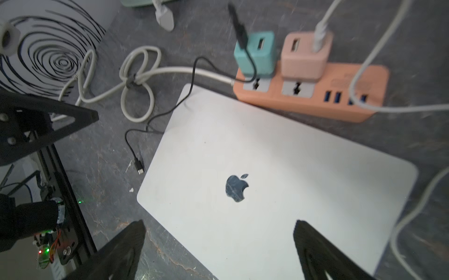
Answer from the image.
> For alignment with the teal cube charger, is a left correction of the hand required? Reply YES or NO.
NO
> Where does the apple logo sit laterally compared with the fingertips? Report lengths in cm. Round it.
right: 2 cm
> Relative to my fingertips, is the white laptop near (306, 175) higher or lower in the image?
higher
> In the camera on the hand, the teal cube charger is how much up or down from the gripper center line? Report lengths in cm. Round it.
up: 9 cm
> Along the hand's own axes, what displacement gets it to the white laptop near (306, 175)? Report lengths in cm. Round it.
right: 10 cm, then down: 3 cm, then forward: 8 cm
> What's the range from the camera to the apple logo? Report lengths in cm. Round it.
21 cm
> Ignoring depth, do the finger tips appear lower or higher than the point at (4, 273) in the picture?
higher
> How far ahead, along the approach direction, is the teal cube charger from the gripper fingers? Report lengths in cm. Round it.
12 cm
